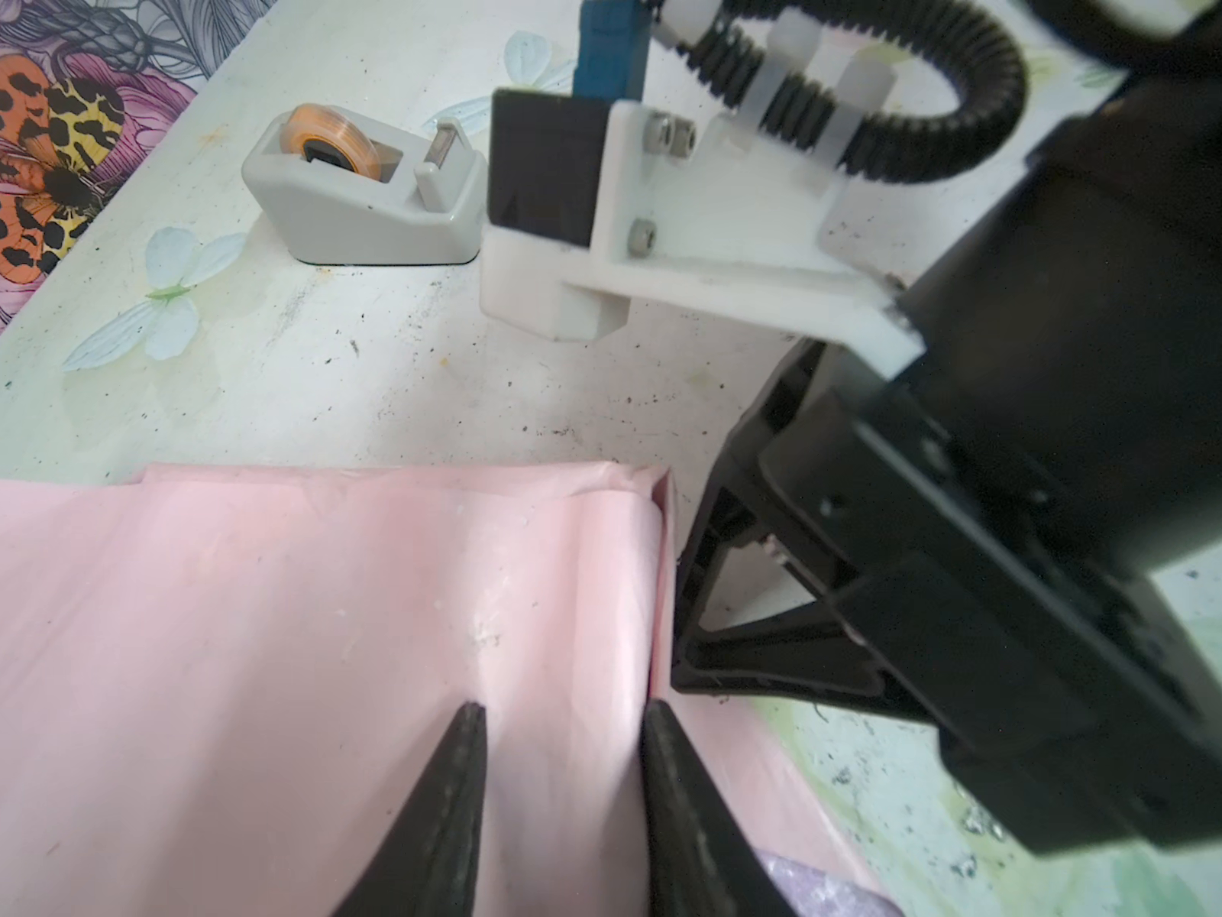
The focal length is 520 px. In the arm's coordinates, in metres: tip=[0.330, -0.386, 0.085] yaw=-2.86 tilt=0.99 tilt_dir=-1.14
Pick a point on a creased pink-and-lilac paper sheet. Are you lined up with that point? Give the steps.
Creased pink-and-lilac paper sheet: at (174, 670)
Where the gripper would land if lowered straight down: (562, 740)
Gap right in the picture ≈ -0.088 m
Gap up in the picture ≈ 0.014 m
Picture right, in the arm's axes = (cos(yaw), sin(yaw)) = (cos(-2.86), sin(-2.86)) = (-0.961, -0.278)
Picture up, in the arm's axes = (-sin(yaw), cos(yaw)) = (0.278, -0.961)
Move = gap right × picture right + gap up × picture up = -0.088 × (-0.961, -0.278) + 0.014 × (0.278, -0.961) = (0.088, 0.011) m
Goal = tip + move = (0.330, -0.386) + (0.088, 0.011) = (0.418, -0.375) m
Distance to move = √(0.088² + 0.011²) = 0.089 m
Lined up (within 0.02 m)? 0.089 ≥ 0.02, so no
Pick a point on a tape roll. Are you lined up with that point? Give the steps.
Tape roll: at (317, 135)
Where the gripper would land if lowered straight down: (562, 740)
Gap right in the picture ≈ -0.120 m
Gap up in the picture ≈ 0.233 m
Picture right, in the arm's axes = (cos(yaw), sin(yaw)) = (cos(-2.86), sin(-2.86)) = (-0.961, -0.278)
Picture up, in the arm's axes = (-sin(yaw), cos(yaw)) = (0.278, -0.961)
Move = gap right × picture right + gap up × picture up = -0.120 × (-0.961, -0.278) + 0.233 × (0.278, -0.961) = (0.180, -0.191) m
Goal = tip + move = (0.330, -0.386) + (0.180, -0.191) = (0.510, -0.577) m
Distance to move = √(0.180² + (-0.191)²) = 0.262 m
Lined up (within 0.02 m)? 0.262 ≥ 0.02, so no
